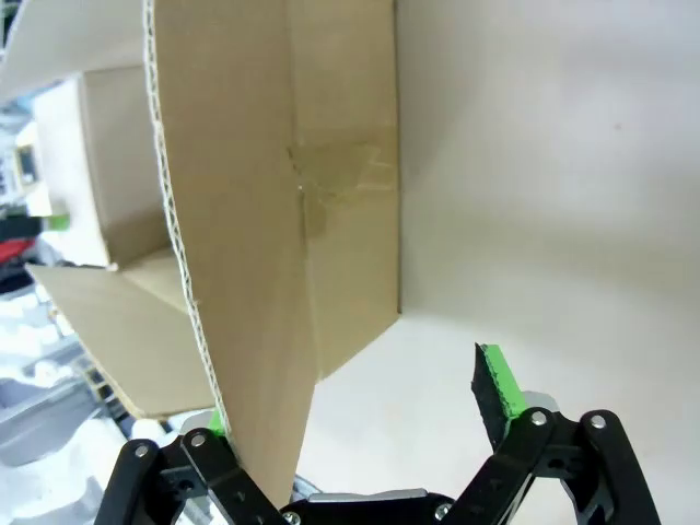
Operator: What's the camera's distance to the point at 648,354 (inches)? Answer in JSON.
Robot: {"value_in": 7.9}
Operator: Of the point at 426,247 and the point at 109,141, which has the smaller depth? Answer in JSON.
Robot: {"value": "point at 426,247"}
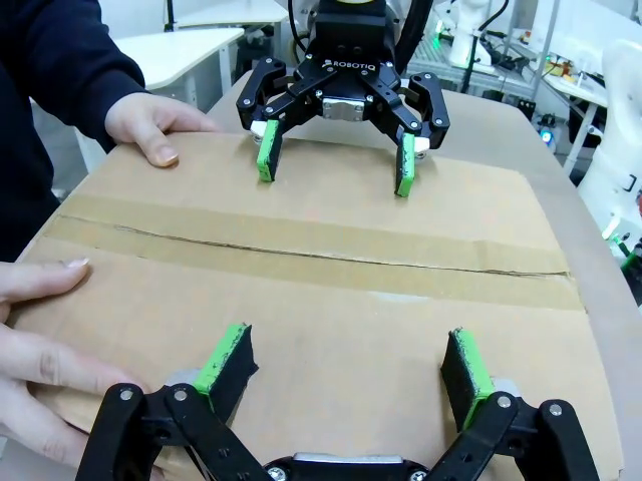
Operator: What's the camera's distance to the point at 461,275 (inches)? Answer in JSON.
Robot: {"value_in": 7.2}
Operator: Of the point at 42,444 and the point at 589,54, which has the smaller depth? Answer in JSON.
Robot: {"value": "point at 42,444"}
